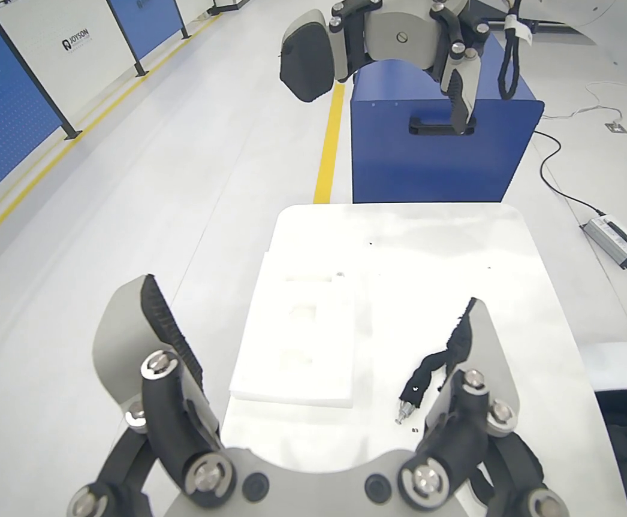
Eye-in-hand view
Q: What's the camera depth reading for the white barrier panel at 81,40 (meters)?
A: ~2.85 m.
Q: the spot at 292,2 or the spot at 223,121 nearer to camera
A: The spot at 223,121.
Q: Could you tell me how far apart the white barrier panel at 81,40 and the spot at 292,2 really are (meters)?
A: ~3.71 m.
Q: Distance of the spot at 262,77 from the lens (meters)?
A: ~3.04 m.
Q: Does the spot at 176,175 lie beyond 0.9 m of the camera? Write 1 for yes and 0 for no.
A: 1
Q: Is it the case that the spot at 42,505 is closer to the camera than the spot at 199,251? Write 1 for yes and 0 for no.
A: 1
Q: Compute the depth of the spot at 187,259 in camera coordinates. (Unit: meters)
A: ~1.55 m.
